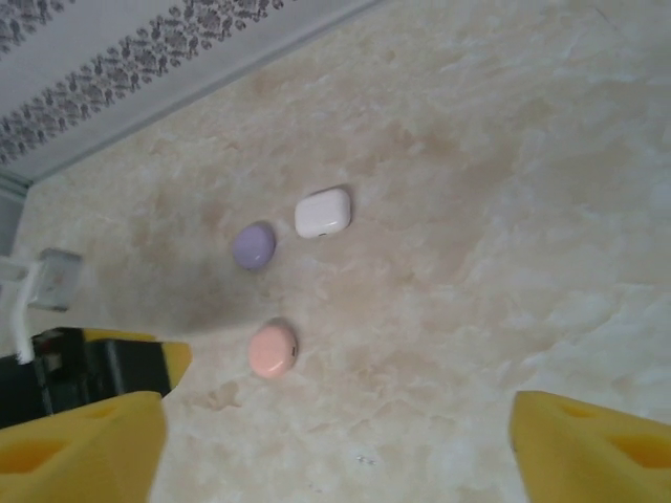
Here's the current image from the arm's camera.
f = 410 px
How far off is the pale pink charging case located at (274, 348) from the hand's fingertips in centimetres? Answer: Approximately 30.4 cm
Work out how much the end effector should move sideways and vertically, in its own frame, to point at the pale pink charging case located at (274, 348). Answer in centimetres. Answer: 5.7 cm left; 17.4 cm down
